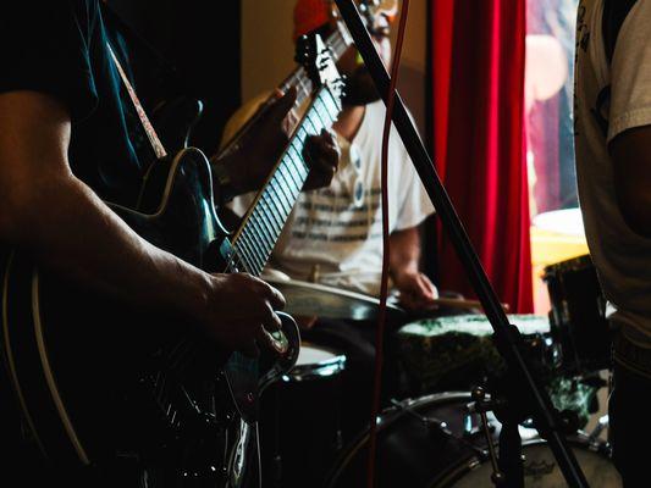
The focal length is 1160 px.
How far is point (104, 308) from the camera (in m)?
1.39
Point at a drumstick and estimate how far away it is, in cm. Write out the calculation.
Pixel: (461, 303)
Edges: (432, 300), (508, 306)
Size in the image = √((508 - 432)² + (306 - 300)²) = 76 px
Real size ≈ 16.0 cm
Distance = focal length × real size / size in the image = 1160 × 16.0 / 76 = 244.2 cm
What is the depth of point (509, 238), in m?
2.98
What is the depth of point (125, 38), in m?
1.65
